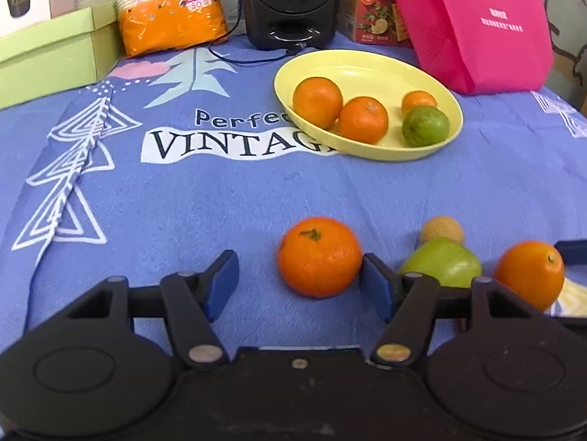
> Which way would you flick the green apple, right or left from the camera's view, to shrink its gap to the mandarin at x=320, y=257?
Left.
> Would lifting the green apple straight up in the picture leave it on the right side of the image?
Yes.
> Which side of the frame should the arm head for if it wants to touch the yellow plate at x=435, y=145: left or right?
Right.
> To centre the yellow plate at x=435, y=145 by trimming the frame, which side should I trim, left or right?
Left.
